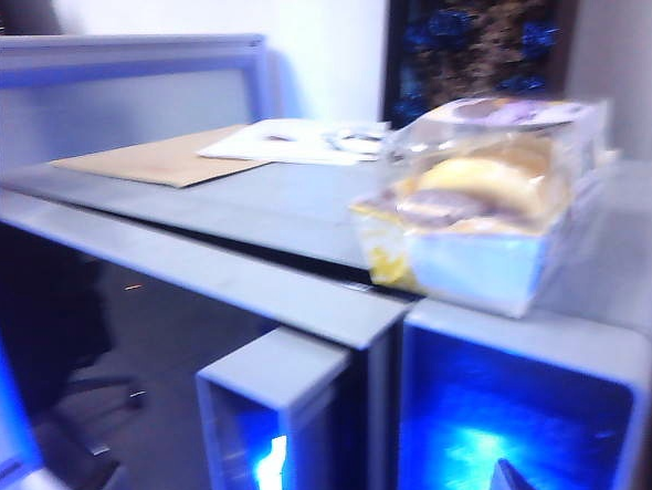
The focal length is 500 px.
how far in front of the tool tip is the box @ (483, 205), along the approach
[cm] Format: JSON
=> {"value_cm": 9.5}
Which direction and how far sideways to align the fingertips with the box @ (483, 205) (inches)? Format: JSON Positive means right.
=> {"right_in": 2.0}
